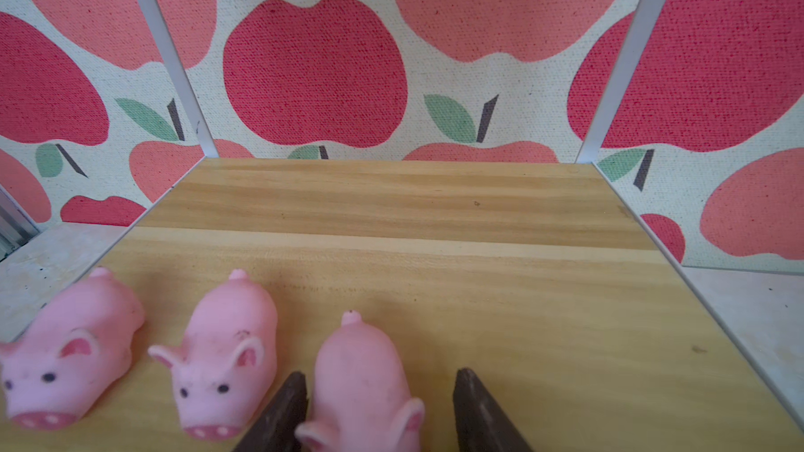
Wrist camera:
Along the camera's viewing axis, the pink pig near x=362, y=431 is 0.074 m out.
